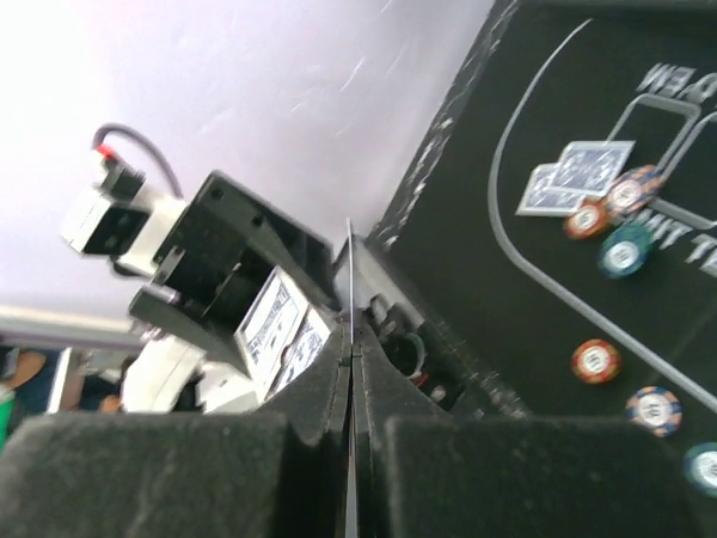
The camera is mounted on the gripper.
[INFO] camera-nearest of pixel 552,330 and pixel 90,57: pixel 552,330
[INFO] distance between pixel 716,385 and pixel 688,11 (mm): 350
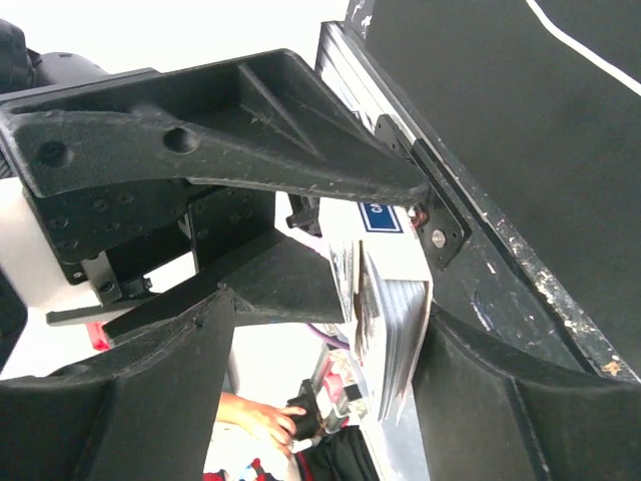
[INFO] camera-nearest of pixel 590,18 and pixel 245,206: pixel 245,206
[INFO] distance between pixel 590,18 and pixel 149,302 (mm): 300
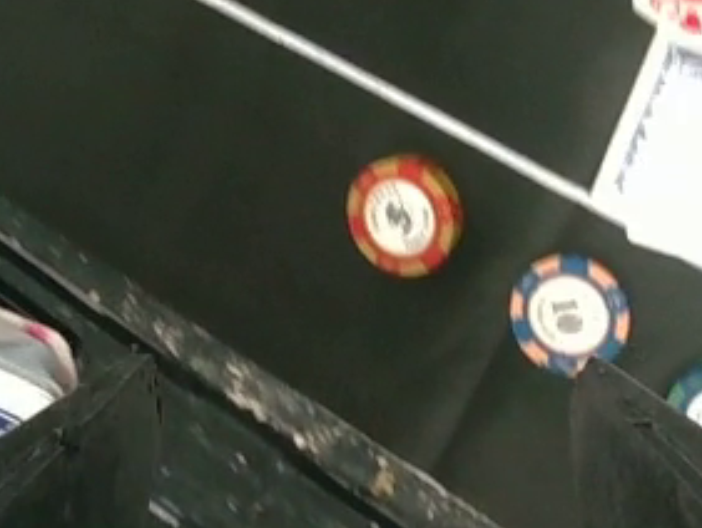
[INFO] camera-nearest of pixel 700,260 and pixel 304,198: pixel 700,260
[INFO] distance between pixel 501,155 and pixel 700,260 (mm): 74
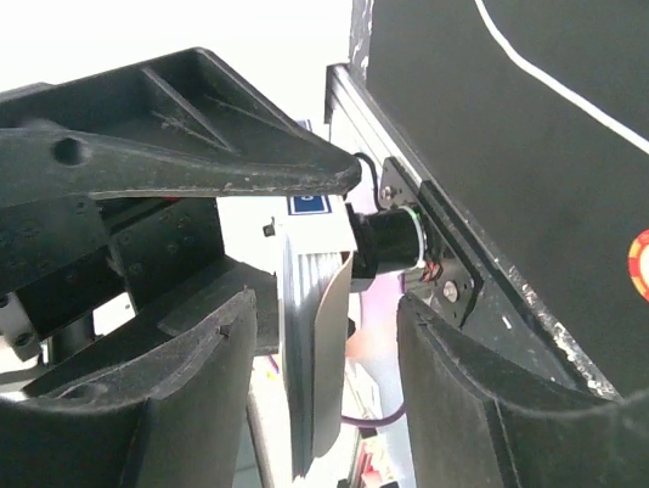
[INFO] camera-nearest of pixel 540,449 and pixel 356,22: pixel 540,449
[INFO] distance between pixel 254,7 and pixel 168,179 (mm): 527
